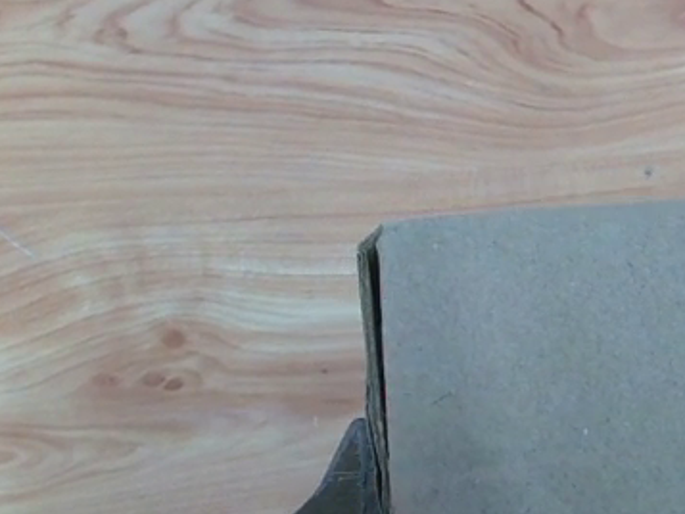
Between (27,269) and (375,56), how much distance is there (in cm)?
10.5

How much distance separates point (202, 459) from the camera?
7.43 inches

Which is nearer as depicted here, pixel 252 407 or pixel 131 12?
pixel 252 407

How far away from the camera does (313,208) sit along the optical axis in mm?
211

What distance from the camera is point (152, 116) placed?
0.229 metres

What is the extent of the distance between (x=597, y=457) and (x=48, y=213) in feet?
0.557

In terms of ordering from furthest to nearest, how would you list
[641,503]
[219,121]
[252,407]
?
[219,121], [252,407], [641,503]

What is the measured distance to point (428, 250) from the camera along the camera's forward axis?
107 millimetres

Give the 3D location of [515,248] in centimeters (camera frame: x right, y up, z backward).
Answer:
(2.2, 0.1, -10.5)

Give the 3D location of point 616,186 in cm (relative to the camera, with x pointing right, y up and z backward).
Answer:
(6.8, 1.7, -20.3)

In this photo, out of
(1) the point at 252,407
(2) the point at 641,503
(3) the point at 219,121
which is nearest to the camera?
(2) the point at 641,503

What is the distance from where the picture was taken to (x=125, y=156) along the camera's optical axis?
225 mm

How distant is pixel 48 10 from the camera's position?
24.8 cm

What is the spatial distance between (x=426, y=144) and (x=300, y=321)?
56mm

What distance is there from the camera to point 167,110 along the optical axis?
0.229 metres

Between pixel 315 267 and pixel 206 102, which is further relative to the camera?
pixel 206 102

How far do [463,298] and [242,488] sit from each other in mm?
102

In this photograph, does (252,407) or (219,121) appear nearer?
(252,407)

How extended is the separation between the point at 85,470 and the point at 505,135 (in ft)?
0.428

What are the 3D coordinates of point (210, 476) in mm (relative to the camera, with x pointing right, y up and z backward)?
(-30, -50, -187)

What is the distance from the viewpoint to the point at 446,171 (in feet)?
0.692

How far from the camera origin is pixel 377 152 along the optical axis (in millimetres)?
216
